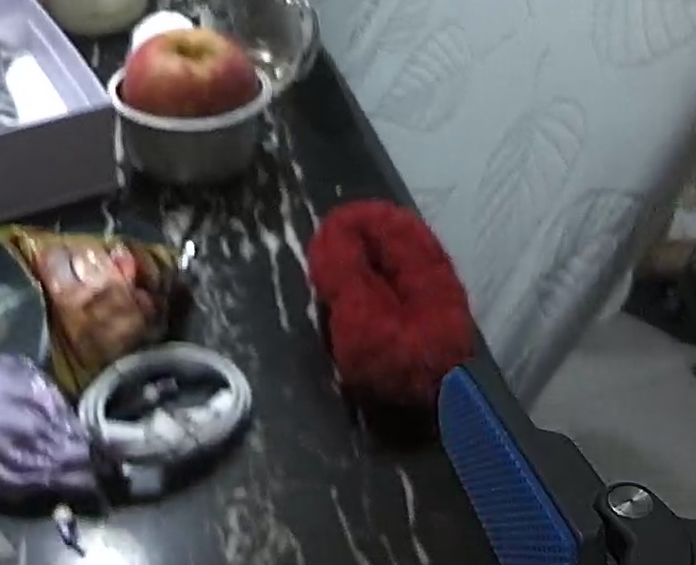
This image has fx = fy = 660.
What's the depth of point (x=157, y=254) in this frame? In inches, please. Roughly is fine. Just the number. 11
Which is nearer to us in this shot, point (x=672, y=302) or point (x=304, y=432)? point (x=304, y=432)
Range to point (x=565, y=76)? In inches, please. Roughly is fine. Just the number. 17
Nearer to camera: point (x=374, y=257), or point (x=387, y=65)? point (x=374, y=257)
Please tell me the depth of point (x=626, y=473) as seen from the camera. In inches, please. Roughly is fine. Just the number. 45
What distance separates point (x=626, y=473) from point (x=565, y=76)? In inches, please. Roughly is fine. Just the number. 37
